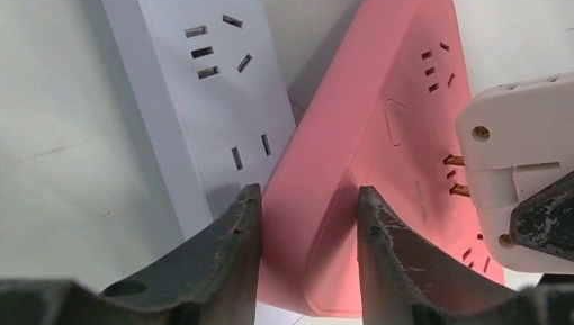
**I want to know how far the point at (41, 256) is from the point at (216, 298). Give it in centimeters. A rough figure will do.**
Estimated: 11 cm.

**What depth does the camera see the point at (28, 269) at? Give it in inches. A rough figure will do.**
Looks like 7 in.

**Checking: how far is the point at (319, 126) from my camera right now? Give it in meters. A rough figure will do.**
0.16 m or so.

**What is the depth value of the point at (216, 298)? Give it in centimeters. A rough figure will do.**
The point at (216, 298) sits about 8 cm away.

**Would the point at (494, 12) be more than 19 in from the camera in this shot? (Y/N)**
N

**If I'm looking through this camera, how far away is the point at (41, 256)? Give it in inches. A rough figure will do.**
About 7 in.

